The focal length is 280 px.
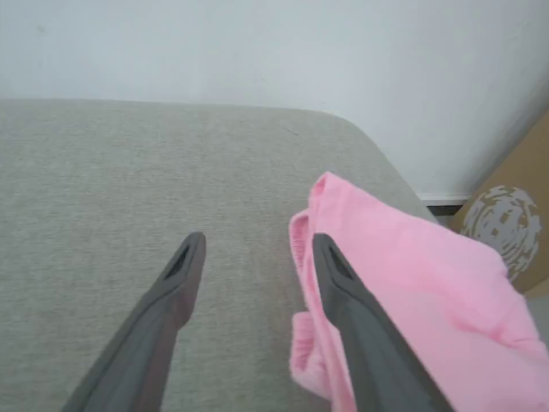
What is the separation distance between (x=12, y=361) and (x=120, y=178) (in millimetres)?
144

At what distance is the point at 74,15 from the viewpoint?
35.3cm

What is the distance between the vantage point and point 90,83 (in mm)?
419

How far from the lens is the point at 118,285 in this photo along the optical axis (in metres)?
0.165

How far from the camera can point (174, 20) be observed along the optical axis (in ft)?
1.258

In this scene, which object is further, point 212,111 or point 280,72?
point 280,72

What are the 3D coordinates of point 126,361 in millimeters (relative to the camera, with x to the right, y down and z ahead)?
(-33, 35, 61)

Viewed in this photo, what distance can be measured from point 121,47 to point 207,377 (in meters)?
0.448

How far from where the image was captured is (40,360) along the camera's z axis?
13.2 cm

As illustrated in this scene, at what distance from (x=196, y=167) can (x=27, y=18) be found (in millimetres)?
345

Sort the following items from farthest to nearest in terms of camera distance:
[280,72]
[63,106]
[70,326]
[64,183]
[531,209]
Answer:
1. [531,209]
2. [280,72]
3. [63,106]
4. [64,183]
5. [70,326]

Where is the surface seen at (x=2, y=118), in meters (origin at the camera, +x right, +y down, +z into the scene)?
(-0.286, -0.092, 0.272)

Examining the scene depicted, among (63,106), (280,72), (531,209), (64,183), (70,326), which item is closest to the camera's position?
(70,326)

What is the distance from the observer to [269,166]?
28.8 cm

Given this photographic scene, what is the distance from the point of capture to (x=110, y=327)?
14.9 centimetres

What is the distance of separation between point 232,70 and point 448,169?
1.897 feet

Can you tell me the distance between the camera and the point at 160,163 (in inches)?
10.16

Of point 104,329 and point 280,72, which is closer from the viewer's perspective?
point 104,329

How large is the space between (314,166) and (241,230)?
129 millimetres

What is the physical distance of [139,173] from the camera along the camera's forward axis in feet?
0.794

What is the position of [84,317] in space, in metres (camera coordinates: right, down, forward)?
(-0.105, 0.062, 0.149)

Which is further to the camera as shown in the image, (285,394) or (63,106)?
(63,106)

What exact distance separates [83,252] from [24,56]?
15.58 inches
